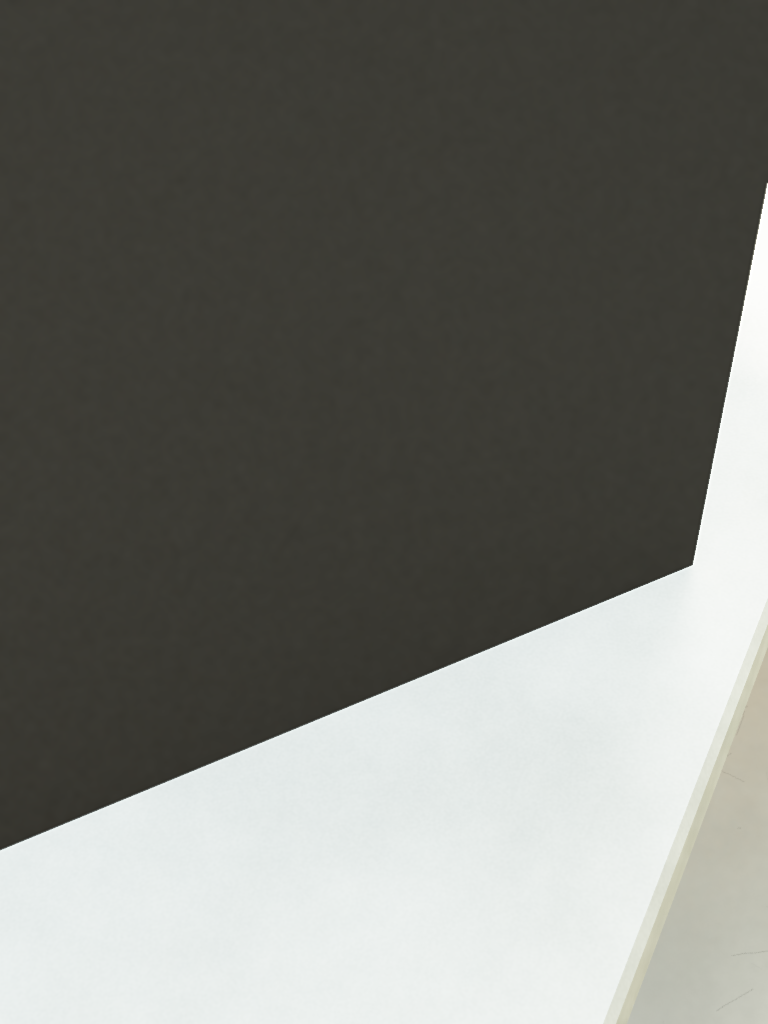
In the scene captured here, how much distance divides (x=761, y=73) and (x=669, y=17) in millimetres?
27

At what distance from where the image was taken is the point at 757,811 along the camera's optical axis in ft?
3.364

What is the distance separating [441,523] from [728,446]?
11.8cm

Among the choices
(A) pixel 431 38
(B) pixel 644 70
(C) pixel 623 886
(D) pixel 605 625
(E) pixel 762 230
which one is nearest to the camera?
(A) pixel 431 38

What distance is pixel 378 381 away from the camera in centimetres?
26.5

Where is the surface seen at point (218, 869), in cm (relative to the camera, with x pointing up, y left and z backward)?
(-7.1, 3.3, -29.1)

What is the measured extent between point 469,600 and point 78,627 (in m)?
0.090

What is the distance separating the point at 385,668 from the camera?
1.046ft

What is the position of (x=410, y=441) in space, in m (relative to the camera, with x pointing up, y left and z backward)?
(0.013, -0.005, -0.278)

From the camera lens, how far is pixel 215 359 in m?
0.244

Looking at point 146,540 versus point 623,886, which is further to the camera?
point 623,886

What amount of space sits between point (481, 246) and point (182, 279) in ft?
0.184

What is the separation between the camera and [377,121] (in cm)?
23.0

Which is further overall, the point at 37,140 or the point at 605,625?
the point at 605,625

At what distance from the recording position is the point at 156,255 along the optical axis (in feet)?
0.740

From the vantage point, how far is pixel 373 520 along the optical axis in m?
0.287

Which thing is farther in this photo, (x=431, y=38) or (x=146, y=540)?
(x=146, y=540)

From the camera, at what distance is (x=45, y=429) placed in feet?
0.773

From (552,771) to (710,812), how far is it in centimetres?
75.8

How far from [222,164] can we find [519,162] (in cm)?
5.5

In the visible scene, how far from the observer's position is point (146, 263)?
8.88 inches

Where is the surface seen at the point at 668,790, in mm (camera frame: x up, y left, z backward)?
(-58, -59, -305)

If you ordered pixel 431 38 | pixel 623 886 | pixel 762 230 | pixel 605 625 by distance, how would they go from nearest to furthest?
pixel 431 38 < pixel 623 886 < pixel 605 625 < pixel 762 230
